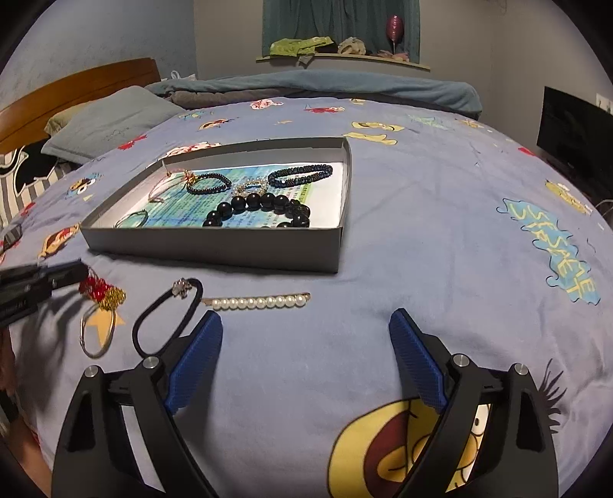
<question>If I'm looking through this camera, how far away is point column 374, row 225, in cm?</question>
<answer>18.3 cm</answer>
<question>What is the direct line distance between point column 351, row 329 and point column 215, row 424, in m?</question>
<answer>0.086 m</answer>
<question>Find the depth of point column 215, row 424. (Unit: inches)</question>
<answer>3.4 in</answer>
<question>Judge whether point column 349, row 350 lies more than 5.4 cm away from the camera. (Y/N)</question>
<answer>Y</answer>
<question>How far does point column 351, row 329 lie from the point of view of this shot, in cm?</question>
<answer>11.6 cm</answer>
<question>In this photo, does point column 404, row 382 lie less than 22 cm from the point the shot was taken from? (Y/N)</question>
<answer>Y</answer>
